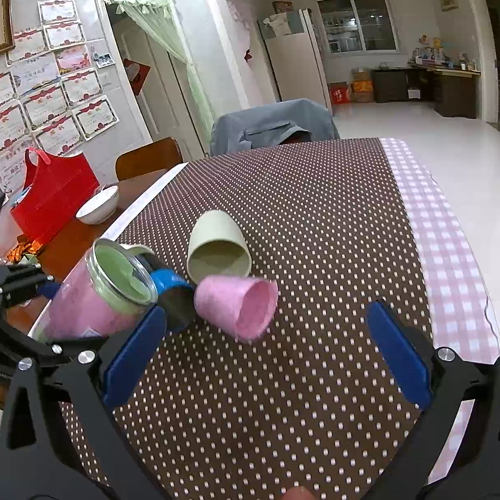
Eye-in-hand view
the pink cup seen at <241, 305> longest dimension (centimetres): 8.6
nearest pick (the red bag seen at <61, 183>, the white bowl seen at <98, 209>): white bowl
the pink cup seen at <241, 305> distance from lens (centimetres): 22.6
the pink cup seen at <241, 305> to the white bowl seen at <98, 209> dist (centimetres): 60.3
